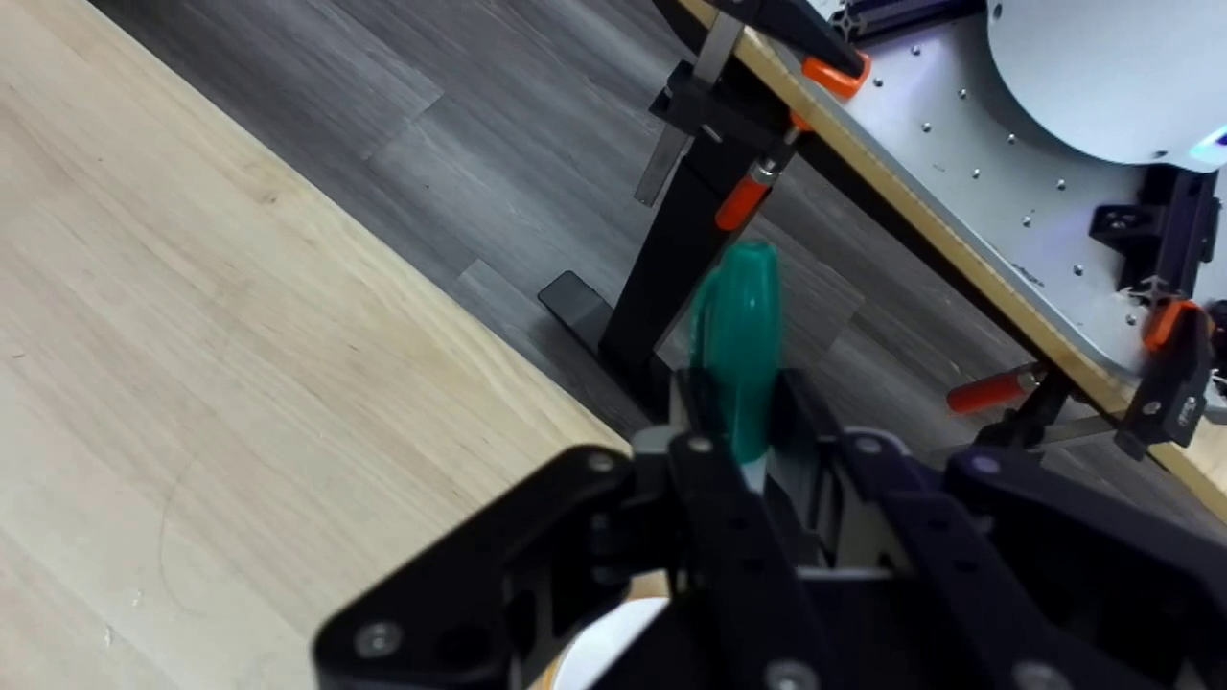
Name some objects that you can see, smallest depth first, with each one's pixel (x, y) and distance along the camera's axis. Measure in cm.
perforated metal plate: [935, 107], 42.5 cm
orange handled clamp: [1001, 388], 52.2 cm
orange handled clamp: [737, 209], 55.8 cm

